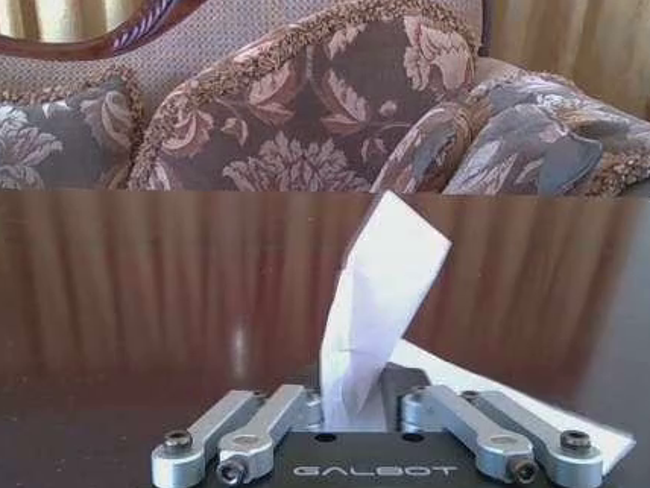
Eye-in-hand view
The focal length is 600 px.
From where this photo was taken, how far away is the point at x=521, y=50 in feet? Tell me briefly.
Answer: About 6.9 feet from the camera.
The point at x=631, y=38 or the point at x=154, y=96, which one's closer? Tell me briefly.
Answer: Closer: the point at x=154, y=96
the depth at the point at x=164, y=140 in feet? Tell me briefly.
Answer: Roughly 4.0 feet.
Depth estimate for the point at x=457, y=34, please. [feet] Tell me briefly.
Answer: Looks like 4.1 feet.
